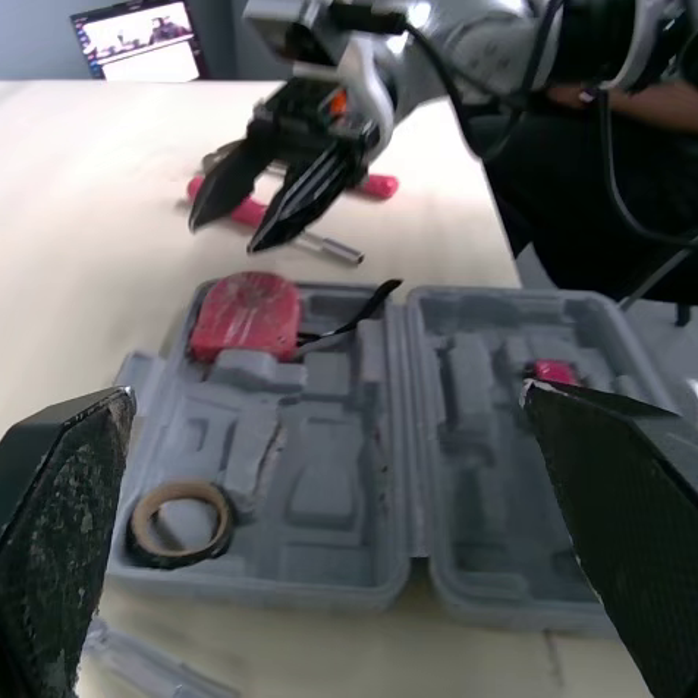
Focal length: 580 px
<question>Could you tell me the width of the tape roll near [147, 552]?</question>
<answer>~4.1 cm</answer>
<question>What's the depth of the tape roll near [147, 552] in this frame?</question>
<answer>~22.0 cm</answer>
